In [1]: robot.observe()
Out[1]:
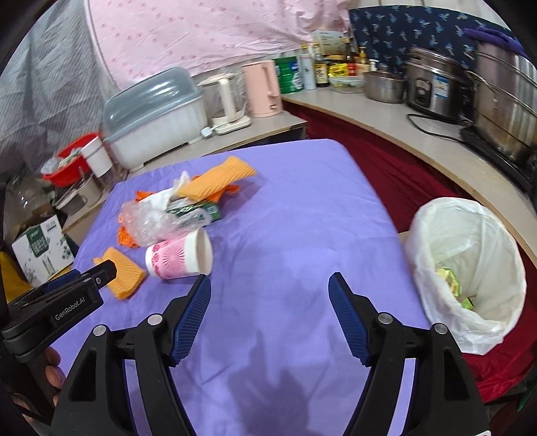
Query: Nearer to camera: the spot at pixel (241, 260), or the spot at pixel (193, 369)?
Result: The spot at pixel (193, 369)
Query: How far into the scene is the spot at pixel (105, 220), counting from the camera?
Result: 40.7 cm
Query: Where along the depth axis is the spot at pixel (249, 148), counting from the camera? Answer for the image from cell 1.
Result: 51.6 cm
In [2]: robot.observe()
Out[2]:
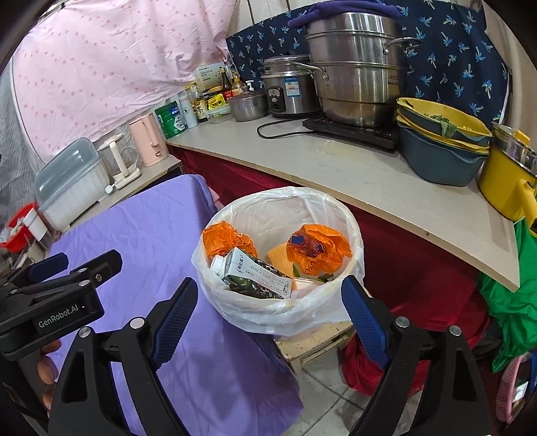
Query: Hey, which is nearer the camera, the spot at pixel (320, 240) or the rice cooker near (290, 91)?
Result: The spot at pixel (320, 240)
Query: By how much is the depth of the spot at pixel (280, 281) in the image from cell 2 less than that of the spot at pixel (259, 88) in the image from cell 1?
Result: 36.3 cm
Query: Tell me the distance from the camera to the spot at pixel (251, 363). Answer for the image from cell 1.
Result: 18.9 cm
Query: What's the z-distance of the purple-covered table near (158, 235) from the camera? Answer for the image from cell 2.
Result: 41.0 cm
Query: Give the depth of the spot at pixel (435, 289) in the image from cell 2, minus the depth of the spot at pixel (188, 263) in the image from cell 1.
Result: 11.8 cm
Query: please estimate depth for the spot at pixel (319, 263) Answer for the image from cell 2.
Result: 30.0 cm
